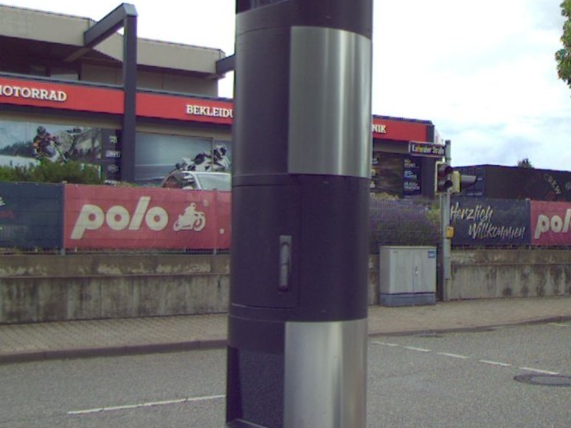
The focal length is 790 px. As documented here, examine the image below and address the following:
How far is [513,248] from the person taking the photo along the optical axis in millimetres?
16872

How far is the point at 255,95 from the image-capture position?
226 centimetres

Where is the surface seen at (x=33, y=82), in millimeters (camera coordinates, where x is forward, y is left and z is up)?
(27571, 8728, 4390)

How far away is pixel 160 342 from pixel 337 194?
8.36 metres

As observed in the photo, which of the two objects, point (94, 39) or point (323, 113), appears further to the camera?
point (94, 39)

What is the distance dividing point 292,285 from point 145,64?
38.6 metres

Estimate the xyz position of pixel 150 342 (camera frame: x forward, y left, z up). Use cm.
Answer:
(1027, 175, -160)

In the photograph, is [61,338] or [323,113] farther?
[61,338]

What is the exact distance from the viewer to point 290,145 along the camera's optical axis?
229cm

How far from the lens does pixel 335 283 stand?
2.23 metres

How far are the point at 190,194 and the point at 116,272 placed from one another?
1.81 metres

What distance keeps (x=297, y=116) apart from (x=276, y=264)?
42 centimetres

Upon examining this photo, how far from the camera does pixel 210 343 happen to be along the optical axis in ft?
34.2

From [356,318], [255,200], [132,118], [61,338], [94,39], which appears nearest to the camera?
[255,200]

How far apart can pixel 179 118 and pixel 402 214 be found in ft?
54.5

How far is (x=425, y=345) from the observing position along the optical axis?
9727 mm

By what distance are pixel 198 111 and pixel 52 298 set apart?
19.5 meters

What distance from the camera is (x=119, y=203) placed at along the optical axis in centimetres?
1257

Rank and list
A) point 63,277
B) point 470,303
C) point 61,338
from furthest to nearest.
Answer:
point 470,303 > point 63,277 > point 61,338

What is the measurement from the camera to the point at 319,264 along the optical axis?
2.30m

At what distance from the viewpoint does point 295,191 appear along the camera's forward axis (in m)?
2.30

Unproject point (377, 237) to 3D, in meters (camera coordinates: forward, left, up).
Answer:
(15.07, -1.78, -0.45)

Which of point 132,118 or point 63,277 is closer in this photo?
point 63,277
